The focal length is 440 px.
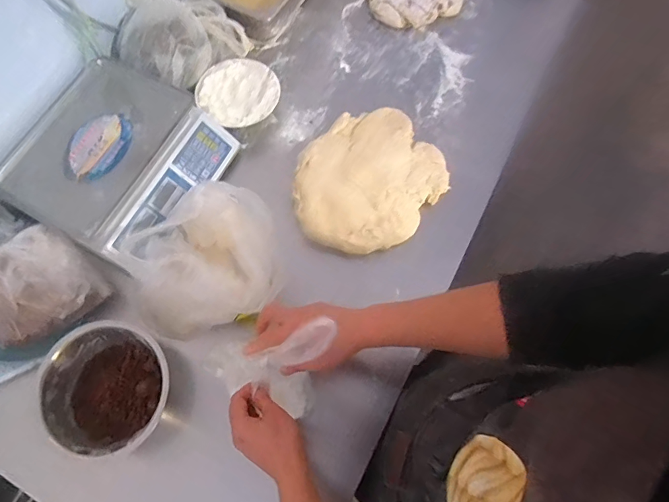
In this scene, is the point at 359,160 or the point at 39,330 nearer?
the point at 39,330

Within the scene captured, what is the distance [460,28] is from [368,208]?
0.56 meters

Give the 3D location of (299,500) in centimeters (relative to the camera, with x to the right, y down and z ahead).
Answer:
(-4.0, 27.6, 48.2)

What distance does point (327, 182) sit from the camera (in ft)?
2.70

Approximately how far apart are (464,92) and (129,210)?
0.74 m

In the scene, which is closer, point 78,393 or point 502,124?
point 78,393

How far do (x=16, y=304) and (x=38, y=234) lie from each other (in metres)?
0.12

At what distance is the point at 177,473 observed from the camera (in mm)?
777

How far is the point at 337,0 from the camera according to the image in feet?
3.44

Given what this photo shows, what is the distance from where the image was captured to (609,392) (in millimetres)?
298

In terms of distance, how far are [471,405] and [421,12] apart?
2.910 ft

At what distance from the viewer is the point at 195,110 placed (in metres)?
0.81

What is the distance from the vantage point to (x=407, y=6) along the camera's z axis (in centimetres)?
101.4

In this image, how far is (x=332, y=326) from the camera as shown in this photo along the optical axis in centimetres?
53.2

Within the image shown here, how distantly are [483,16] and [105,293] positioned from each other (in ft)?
3.43

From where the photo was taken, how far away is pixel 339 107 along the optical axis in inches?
37.77

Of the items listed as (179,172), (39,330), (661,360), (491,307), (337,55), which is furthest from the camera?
(337,55)

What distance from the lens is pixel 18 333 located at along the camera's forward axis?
65.5 centimetres

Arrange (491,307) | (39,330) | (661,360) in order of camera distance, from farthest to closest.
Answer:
(39,330), (491,307), (661,360)

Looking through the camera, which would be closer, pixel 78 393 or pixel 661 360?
pixel 661 360

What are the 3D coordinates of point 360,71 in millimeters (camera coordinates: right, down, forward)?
(57, -403, 989)

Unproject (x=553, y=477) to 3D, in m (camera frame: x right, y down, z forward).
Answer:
(0.129, 0.135, 0.273)

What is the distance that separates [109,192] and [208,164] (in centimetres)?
19.2
